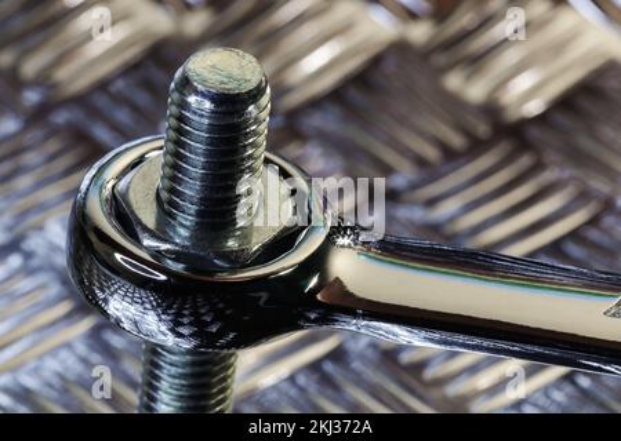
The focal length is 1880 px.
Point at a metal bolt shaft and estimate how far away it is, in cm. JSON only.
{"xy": [206, 200], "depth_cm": 19.2}
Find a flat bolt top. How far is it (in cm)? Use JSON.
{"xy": [224, 70], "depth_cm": 18.9}
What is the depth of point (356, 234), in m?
0.197
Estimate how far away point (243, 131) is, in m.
0.187
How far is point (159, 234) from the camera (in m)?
0.194
